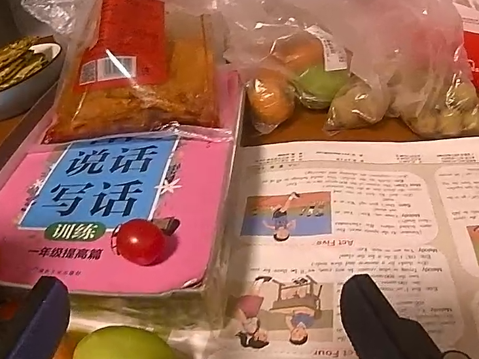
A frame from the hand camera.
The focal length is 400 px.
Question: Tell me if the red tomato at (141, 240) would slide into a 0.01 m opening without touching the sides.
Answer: Nope.

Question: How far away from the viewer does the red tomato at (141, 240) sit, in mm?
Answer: 232

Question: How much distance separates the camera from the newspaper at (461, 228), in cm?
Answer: 23.0

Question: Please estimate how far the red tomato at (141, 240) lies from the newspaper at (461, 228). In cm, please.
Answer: 20.9

